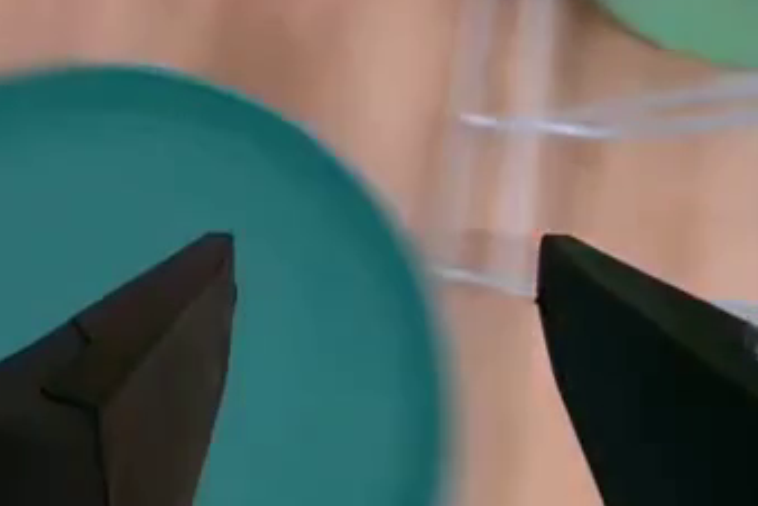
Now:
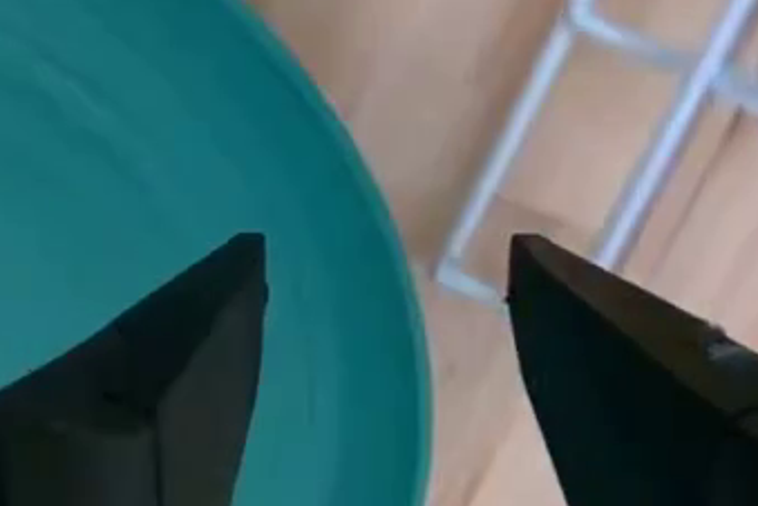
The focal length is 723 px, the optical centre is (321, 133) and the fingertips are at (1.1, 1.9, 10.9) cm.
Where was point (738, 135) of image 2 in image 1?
[583, 158]
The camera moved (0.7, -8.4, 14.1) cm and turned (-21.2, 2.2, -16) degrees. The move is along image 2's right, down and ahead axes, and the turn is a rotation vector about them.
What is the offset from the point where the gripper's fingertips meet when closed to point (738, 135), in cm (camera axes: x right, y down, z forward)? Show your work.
Match in image 1: (583, 158)
Lens distortion: small
Without the rotation = (583, 158) rotated by (21.2, -2.2, 16) degrees = (582, -42)
Disparity in y = -42 - 135 = -177 px
Pixels from centre = -42 - 133 = -175 px
Depth = (focal length * move down - pixels from centre * move ahead) / disparity = (723 * (-8.4) - (-175) * 14.1) / (-177) = (-6073.2 - (-2467.5)) / (-177) = -3605.7 / (-177) = 20.4 cm
Right of the camera = (x - centre x) * depth / focal length = (738 - 321) * 20.4 / 723 = 11.8 cm
Down from the camera = (y - centre y) * depth / focal length = (135 - 133) * 20.4 / 723 = 0.1 cm
From the fingertips = (right, down, depth) - fingertips = (11.8, 0.1, 20.4) - (1.1, 1.9, 10.9) = (10.7, -1.8, 9.5) cm
Between the fingers? no
